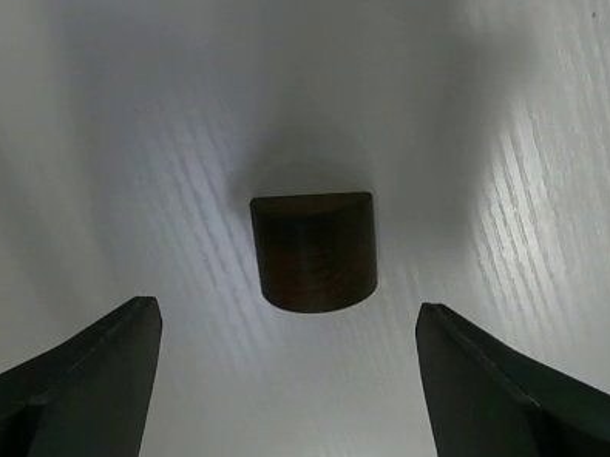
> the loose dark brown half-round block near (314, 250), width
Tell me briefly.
The width across the loose dark brown half-round block near (314, 250) works out to 0.034m.
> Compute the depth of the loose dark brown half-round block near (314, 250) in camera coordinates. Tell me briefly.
The z-distance from the camera to the loose dark brown half-round block near (314, 250) is 0.168m.
